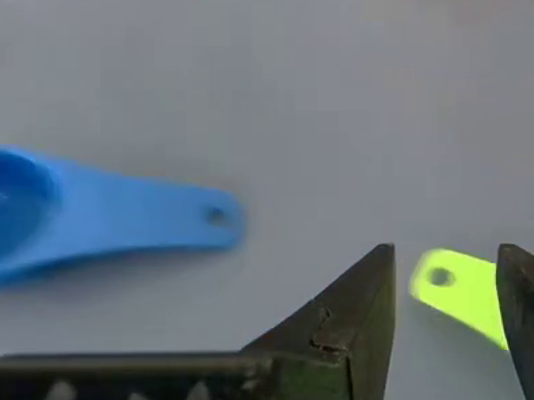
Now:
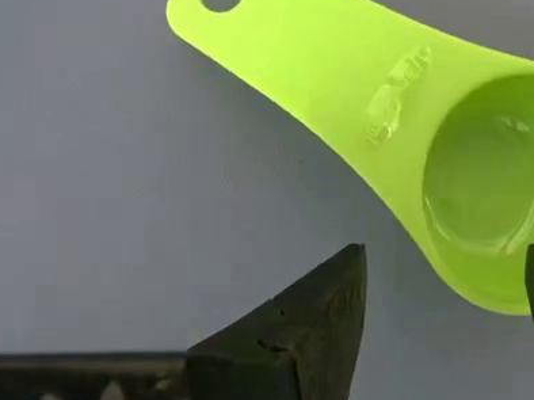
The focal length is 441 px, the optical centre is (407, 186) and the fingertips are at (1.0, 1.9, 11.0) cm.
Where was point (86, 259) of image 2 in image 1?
out of view
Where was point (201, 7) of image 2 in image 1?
[429, 284]
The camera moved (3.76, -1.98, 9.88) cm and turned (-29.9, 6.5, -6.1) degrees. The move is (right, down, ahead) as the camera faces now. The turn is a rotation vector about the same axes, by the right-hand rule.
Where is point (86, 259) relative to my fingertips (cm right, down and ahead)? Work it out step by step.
In image 1: out of view, so can't triangulate
Depth by eye ≈ 10.9 cm
Right of the camera ≈ -8.1 cm
Down from the camera ≈ 1.8 cm
From the fingertips = (right, down, depth) − fingertips = (-8.1, 1.8, 10.9) − (1.0, 1.9, 11.0) = (-9.1, -0.1, -0.1) cm
Would the fingertips close on that exact spot? no
